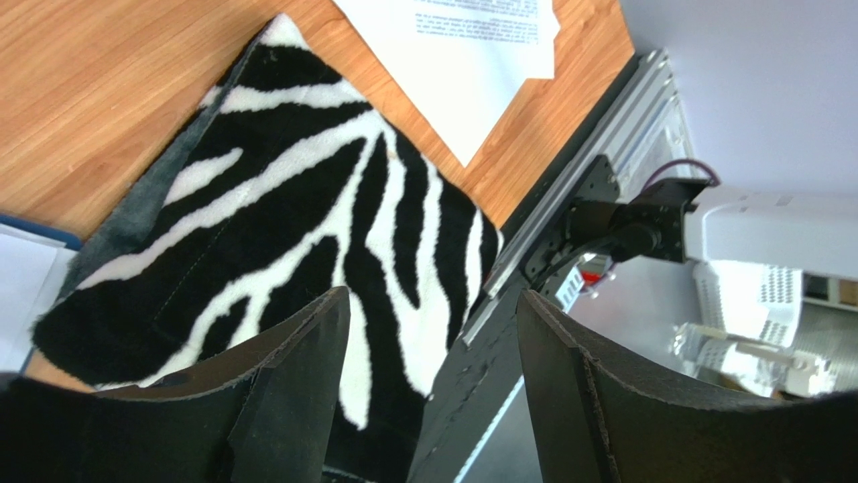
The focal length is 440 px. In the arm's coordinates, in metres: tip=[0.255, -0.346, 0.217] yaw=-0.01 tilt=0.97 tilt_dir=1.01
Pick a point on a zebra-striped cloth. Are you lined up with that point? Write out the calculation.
Zebra-striped cloth: at (308, 206)
Going straight down, the gripper lands at: (285, 255)
Gap right in the image ~ 0.015 m
Gap up in the image ~ 0.030 m
Image right, in the arm's axes = (cos(yaw), sin(yaw)) = (cos(-0.01), sin(-0.01)) = (1.000, -0.010)
Image up, in the arm's axes = (-sin(yaw), cos(yaw)) = (0.010, 1.000)
Move = gap right * image right + gap up * image up = 0.015 * (1.000, -0.010) + 0.030 * (0.010, 1.000) = (0.015, 0.030) m
New position = tip + move = (0.255, -0.346) + (0.015, 0.030) = (0.270, -0.316) m
Length of the move = sqrt(0.015**2 + 0.030**2) = 0.034 m
Lined up (within 0.02 m)? 0.034 >= 0.02, so no
